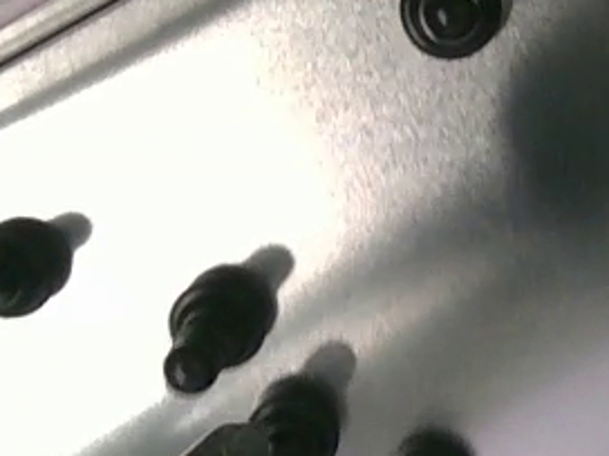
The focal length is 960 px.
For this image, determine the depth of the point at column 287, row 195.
6.5 inches.
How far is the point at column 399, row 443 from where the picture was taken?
6.8 inches.
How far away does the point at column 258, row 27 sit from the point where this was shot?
6.2 inches.
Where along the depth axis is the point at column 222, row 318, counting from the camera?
6.4 inches.
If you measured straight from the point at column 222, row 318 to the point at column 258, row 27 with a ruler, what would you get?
1.9 inches.
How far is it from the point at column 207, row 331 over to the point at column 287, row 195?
1.0 inches.
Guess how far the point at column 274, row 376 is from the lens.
6.8 inches.
